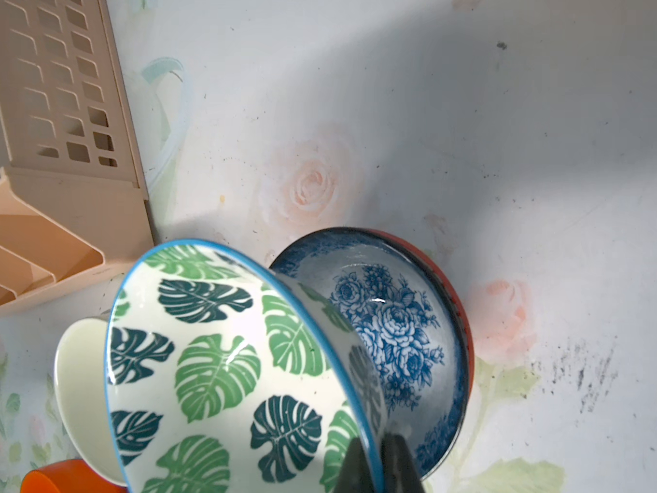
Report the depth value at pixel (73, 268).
0.348 metres.
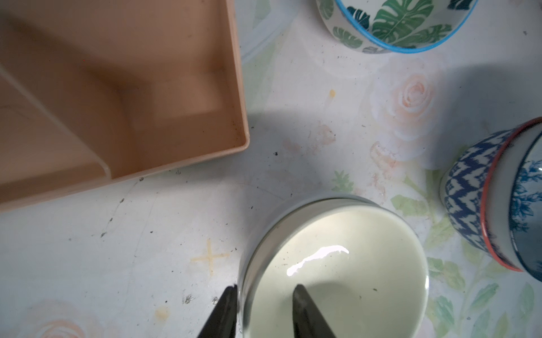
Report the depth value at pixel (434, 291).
0.215 metres.
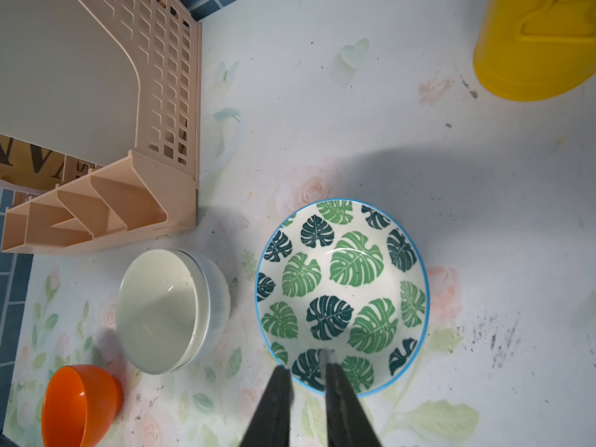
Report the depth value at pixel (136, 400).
0.355 metres.
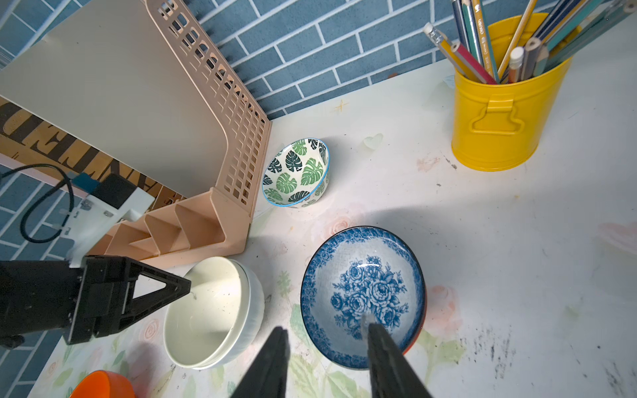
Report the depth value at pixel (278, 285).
0.330 metres.
